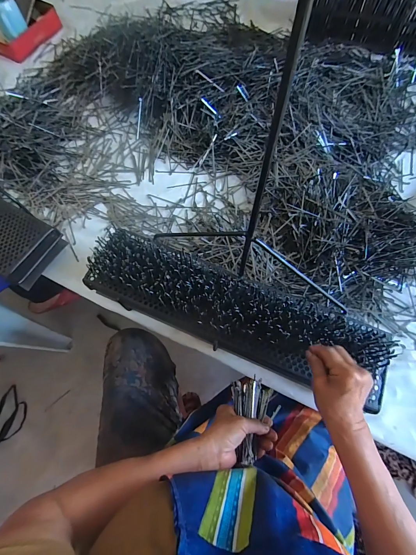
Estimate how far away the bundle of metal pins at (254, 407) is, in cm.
44.8
